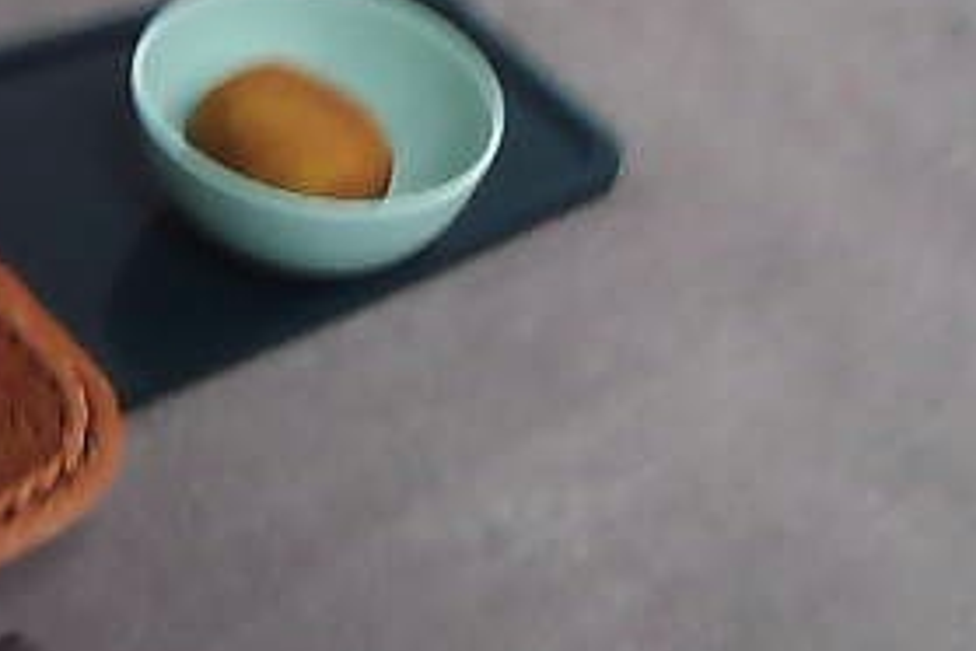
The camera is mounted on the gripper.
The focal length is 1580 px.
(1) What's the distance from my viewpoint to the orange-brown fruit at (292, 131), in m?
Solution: 0.525 m
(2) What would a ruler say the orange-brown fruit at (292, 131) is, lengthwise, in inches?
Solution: 2.7 in
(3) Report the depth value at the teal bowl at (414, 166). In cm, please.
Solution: 57.2 cm
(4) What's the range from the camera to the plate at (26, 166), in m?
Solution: 0.538 m
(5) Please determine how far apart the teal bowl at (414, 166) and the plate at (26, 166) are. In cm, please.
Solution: 13.0 cm
